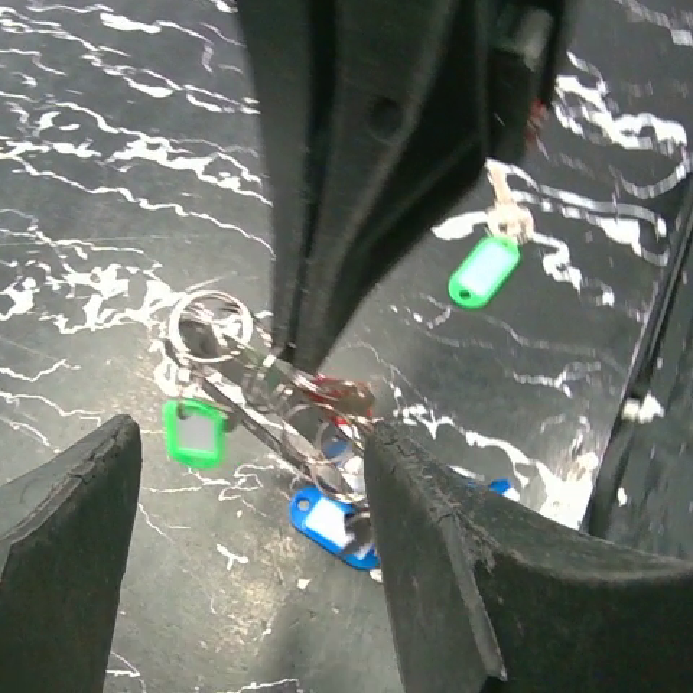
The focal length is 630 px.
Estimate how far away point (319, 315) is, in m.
0.167
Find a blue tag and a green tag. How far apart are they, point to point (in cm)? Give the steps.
Blue tag: at (315, 513), depth ~ 28.0 cm
Green tag: at (490, 263), depth ~ 33.4 cm
Offset in the image plane ~ 15.5 cm
Depth offset = 33.4 - 28.0 = 5.4 cm
Straight-line distance = sqrt(offset in the image plane**2 + depth offset**2) = sqrt(15.5**2 + 5.4**2) = 16.4 cm
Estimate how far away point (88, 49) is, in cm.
47.0
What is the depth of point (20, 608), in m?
0.075
